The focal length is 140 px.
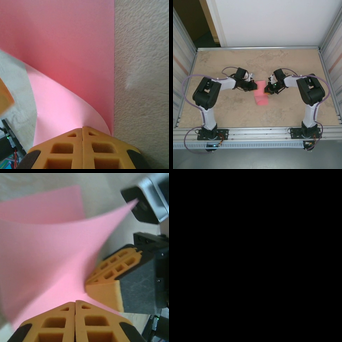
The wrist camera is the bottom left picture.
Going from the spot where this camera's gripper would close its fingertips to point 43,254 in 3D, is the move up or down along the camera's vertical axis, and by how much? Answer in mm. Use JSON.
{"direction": "up", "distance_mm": 36}

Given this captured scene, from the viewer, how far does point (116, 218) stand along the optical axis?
0.600 feet

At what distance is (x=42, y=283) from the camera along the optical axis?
0.104m

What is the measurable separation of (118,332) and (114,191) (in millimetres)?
161

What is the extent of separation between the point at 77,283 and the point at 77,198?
79 millimetres

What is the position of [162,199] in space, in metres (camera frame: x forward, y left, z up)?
(0.114, -0.062, 0.046)

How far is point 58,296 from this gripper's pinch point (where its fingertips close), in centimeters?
3.0

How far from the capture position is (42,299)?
0.105m

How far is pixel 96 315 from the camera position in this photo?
0.236 feet

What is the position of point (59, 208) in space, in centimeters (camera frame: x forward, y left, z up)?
(10.7, 2.0, 3.9)

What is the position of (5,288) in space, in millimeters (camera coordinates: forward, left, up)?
(81, 49, -19)

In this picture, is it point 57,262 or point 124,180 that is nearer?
point 57,262

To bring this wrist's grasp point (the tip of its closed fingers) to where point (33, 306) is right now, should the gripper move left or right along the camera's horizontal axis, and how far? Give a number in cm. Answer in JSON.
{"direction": "left", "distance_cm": 3.1}

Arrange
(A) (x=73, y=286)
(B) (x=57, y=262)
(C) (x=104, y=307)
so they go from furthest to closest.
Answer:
1. (C) (x=104, y=307)
2. (A) (x=73, y=286)
3. (B) (x=57, y=262)

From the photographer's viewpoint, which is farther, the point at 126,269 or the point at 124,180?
the point at 124,180

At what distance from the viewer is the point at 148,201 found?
0.116 metres

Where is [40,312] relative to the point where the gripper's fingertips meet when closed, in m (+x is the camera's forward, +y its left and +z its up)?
(0.012, 0.027, -0.010)

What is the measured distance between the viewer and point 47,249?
0.103m

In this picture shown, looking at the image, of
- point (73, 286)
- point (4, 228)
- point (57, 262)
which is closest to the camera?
point (4, 228)

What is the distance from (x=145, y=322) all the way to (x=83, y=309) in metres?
0.402

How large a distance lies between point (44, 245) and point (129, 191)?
0.305 feet

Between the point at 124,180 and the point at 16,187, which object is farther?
the point at 124,180

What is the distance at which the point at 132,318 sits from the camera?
1.019 feet

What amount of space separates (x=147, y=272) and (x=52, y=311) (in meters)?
0.087

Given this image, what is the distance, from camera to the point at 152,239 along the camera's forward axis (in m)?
0.152

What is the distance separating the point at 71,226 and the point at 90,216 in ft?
0.096

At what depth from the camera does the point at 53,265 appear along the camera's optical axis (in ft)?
0.359
